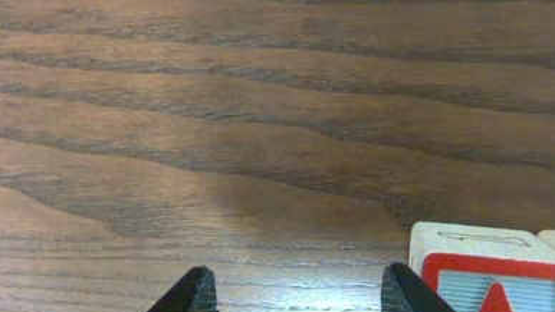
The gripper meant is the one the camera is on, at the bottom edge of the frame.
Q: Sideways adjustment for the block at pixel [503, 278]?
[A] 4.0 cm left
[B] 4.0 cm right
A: [B] 4.0 cm right
